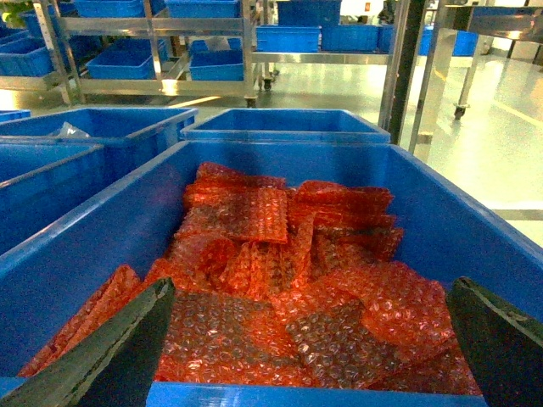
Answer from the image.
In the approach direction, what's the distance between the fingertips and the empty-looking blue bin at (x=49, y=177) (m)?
roughly 0.302 meters
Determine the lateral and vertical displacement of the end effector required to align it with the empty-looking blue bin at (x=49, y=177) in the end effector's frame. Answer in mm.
left: 296 millimeters; down: 104 millimeters
